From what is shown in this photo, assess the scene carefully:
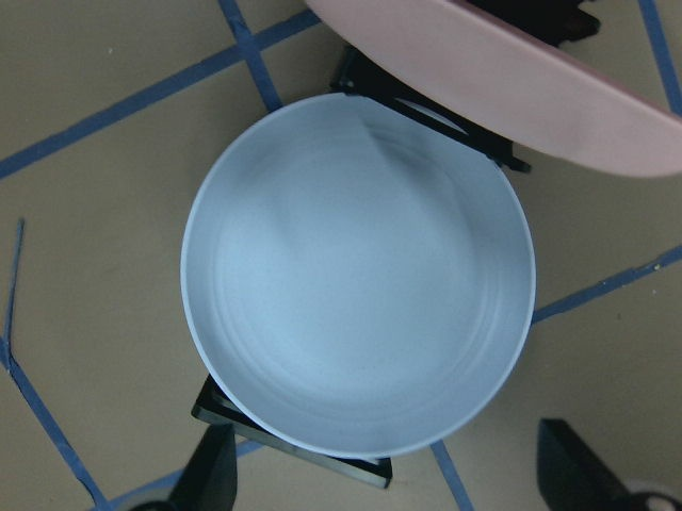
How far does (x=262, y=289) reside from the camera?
0.30 metres

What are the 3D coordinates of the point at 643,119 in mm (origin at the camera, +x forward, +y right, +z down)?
(139, 85, -39)

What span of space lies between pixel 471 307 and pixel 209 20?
23.6 cm

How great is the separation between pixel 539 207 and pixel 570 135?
185mm

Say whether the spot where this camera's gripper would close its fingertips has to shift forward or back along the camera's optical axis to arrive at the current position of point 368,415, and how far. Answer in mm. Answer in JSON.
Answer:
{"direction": "forward", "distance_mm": 132}

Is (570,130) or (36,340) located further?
(36,340)

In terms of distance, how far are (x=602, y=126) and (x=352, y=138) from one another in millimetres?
172

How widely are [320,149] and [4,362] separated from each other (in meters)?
0.26

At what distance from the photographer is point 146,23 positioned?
0.29m

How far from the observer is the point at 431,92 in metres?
0.17

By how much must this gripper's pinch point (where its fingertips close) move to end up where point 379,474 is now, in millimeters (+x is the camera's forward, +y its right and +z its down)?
(122, 8, 67)

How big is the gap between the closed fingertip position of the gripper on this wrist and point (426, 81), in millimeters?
118

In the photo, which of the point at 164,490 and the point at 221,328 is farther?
the point at 164,490

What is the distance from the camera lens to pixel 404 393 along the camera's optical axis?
0.30 meters

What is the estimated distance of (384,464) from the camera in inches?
11.21

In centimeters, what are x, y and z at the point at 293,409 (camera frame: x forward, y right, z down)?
(28.8, -2.9, 8.9)

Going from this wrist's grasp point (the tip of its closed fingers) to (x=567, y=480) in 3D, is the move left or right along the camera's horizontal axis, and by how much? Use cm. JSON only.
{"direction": "right", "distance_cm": 4.4}

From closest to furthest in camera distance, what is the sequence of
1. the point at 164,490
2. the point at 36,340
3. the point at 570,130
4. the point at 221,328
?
the point at 570,130
the point at 221,328
the point at 36,340
the point at 164,490

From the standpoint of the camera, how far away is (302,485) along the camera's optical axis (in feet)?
1.19

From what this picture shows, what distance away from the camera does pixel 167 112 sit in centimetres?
30.5

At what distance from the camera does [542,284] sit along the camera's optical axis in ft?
1.12

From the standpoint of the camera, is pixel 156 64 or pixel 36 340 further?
pixel 36 340

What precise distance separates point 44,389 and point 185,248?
17.2 centimetres

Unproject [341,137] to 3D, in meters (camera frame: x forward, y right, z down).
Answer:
(0.298, -0.001, -0.072)

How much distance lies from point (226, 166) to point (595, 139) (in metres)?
0.18

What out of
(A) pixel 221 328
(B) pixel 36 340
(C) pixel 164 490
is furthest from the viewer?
(C) pixel 164 490

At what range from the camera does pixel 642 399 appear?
1.198 feet
